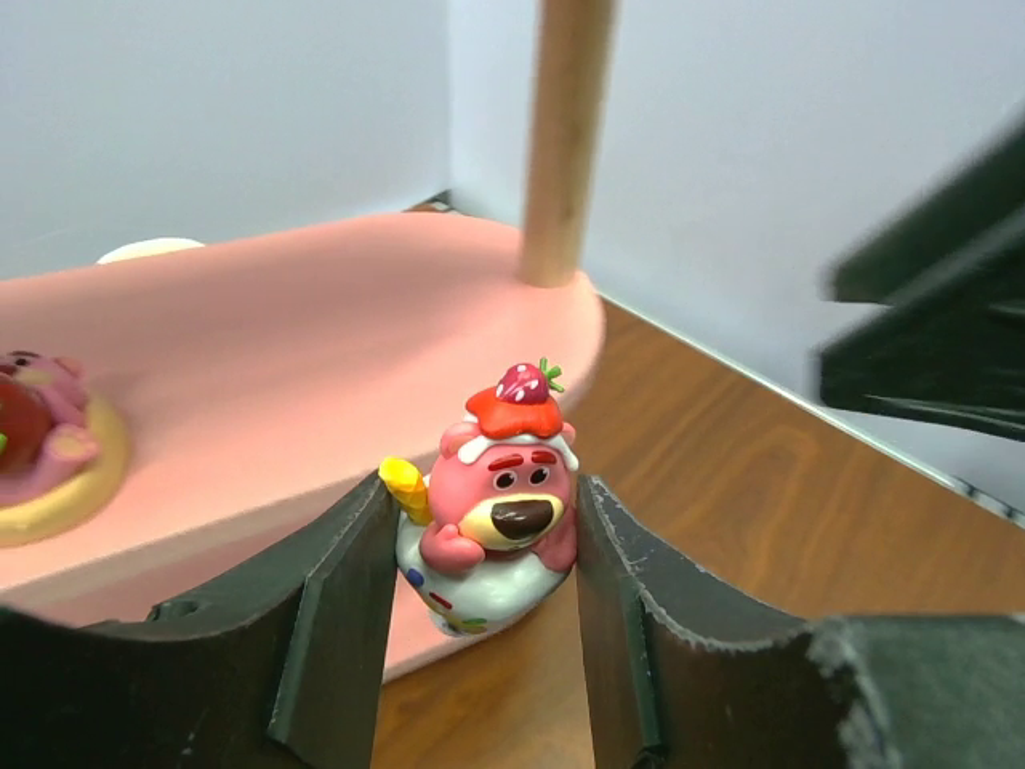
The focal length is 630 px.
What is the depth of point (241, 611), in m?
0.072
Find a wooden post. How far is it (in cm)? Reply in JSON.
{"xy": [574, 44], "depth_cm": 23.6}
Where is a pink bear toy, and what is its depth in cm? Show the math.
Location: (486, 548)
Opposite edges: (468, 401), (510, 622)
Span in the image = sqrt((510 - 468)^2 + (622 - 401)^2) = 225 px
Real span: about 4.7 cm
Distance = focal length * real span / span in the image = 630 * 4.7 / 225 = 13.2 cm
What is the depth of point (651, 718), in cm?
6.5
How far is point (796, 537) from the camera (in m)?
0.447
